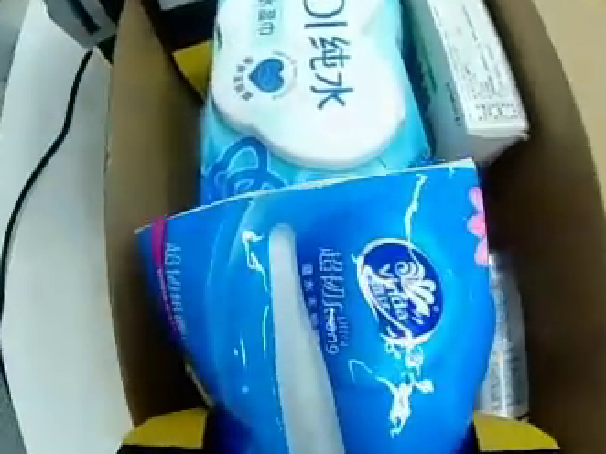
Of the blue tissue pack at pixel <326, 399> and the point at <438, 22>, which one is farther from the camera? point at <438, 22>
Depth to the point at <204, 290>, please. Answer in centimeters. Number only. 8.8
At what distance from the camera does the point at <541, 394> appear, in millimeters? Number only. 130
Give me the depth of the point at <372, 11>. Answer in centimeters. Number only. 14.2
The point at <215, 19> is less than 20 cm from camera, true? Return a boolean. true
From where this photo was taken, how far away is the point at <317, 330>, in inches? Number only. 3.1
